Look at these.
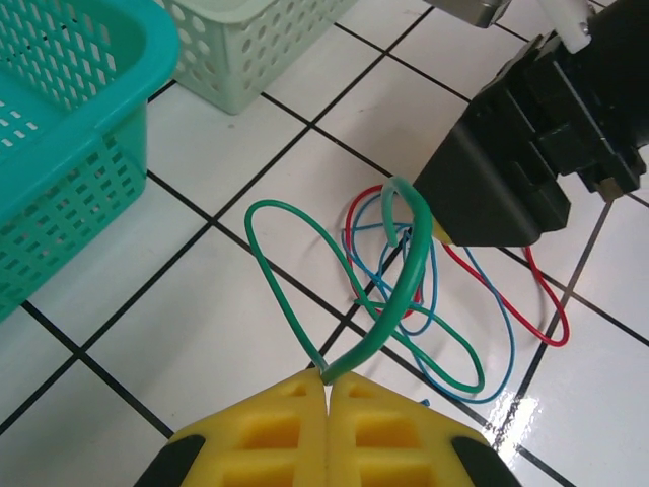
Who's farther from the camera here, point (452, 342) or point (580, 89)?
The farther one is point (452, 342).
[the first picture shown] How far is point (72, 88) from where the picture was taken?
I'd say 233 millimetres.
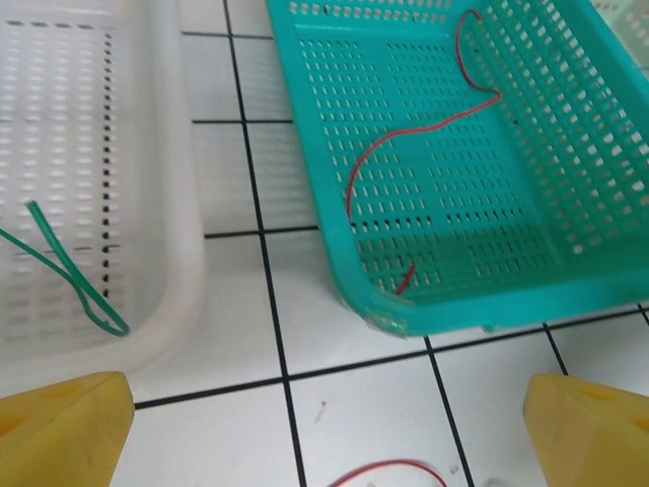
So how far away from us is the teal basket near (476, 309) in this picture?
Somewhere near 169 millimetres.
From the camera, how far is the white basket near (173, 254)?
It's about 152 millimetres away.
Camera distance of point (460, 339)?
279 millimetres, roughly.
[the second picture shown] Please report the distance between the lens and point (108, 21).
321 millimetres, roughly.
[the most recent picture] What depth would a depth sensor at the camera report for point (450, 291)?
289 millimetres or so.
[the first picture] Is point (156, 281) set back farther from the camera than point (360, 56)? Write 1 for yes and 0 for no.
0
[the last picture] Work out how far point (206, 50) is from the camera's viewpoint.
Around 342 millimetres.
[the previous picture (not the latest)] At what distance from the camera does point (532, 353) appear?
That's 227 millimetres.
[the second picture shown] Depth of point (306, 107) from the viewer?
Looks like 198 millimetres.
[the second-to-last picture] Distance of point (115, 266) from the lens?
Depth: 227 millimetres.
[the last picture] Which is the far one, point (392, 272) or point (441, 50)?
Point (441, 50) lies farther out.
